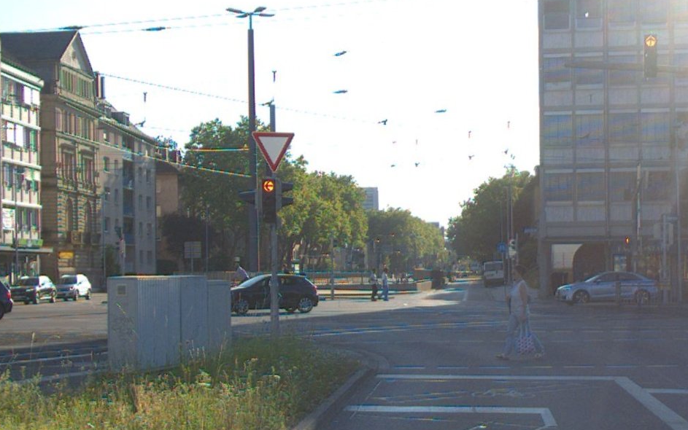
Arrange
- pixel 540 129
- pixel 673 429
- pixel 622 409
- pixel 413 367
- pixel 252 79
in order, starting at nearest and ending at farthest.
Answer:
pixel 673 429 → pixel 622 409 → pixel 413 367 → pixel 252 79 → pixel 540 129

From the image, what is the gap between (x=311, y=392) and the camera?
41.2 ft

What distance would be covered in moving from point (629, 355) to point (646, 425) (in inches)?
378

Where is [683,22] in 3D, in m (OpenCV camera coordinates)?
(18.70, -10.18, 64.21)

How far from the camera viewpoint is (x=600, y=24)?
6509 cm

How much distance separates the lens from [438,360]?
2028cm

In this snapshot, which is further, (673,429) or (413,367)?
(413,367)

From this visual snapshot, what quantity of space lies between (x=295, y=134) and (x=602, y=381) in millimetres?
8856

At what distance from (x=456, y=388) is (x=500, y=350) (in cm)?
749

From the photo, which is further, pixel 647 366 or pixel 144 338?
pixel 647 366

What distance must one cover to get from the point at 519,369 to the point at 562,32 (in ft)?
163

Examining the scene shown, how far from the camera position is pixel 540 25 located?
65.8 meters

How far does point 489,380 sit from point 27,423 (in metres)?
7.61

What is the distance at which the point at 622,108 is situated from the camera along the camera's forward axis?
64.6 metres

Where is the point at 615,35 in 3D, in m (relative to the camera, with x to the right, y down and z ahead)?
(15.07, -9.53, 64.89)

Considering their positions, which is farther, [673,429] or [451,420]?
[451,420]

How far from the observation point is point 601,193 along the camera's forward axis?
212 ft

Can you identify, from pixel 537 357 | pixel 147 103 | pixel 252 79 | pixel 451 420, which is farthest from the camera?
pixel 252 79

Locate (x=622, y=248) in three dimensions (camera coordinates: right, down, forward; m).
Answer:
(15.07, 1.69, 62.77)

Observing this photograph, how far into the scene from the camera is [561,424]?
11864 millimetres

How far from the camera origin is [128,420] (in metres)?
9.81

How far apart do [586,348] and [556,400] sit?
9.53 metres

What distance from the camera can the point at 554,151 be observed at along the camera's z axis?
65281 millimetres
